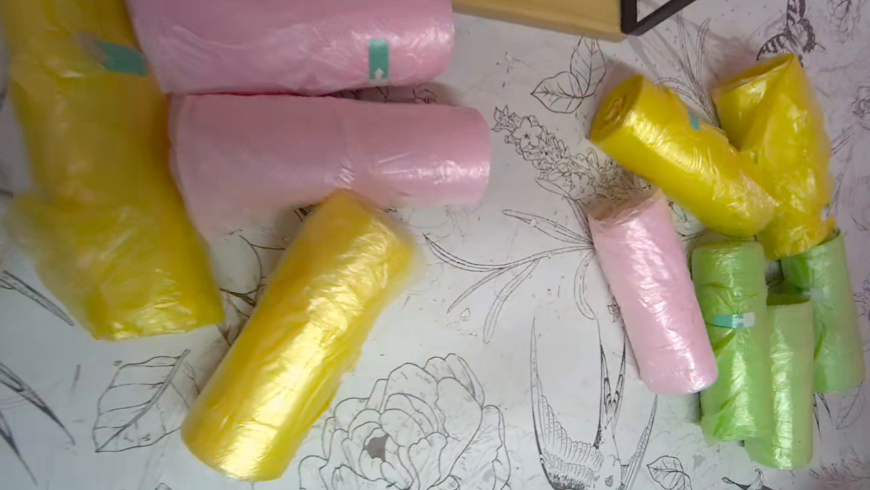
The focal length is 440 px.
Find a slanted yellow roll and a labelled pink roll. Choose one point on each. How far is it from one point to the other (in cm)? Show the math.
Slanted yellow roll: at (768, 104), depth ~ 31.4 cm
Labelled pink roll: at (242, 25), depth ~ 19.2 cm
Gap in the image plane ~ 30.8 cm
Depth gap = 31.4 - 19.2 = 12.2 cm
Distance = sqrt(gap in the image plane**2 + depth gap**2) = sqrt(30.8**2 + 12.2**2) = 33.1 cm
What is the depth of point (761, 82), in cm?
31.7
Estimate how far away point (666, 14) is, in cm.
27.6
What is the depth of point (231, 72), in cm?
19.7
